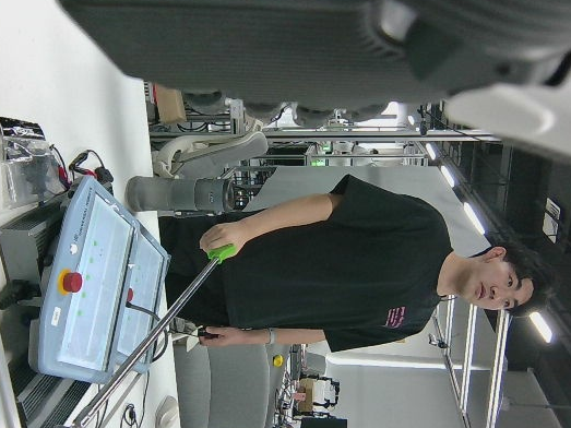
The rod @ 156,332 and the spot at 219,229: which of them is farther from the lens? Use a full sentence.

Seen from the camera, of the rod @ 156,332 and the spot at 219,229 the further one is the spot at 219,229.

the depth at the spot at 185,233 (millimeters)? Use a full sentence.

The distance between the camera and the spot at 185,233 comes out to 1443 mm.

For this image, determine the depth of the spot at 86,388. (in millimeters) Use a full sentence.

Relative to the camera, the spot at 86,388 sits at a depth of 834 mm.

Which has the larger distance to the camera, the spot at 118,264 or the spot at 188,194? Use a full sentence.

Of the spot at 118,264 and the spot at 188,194, the more distant from the viewpoint is the spot at 188,194.

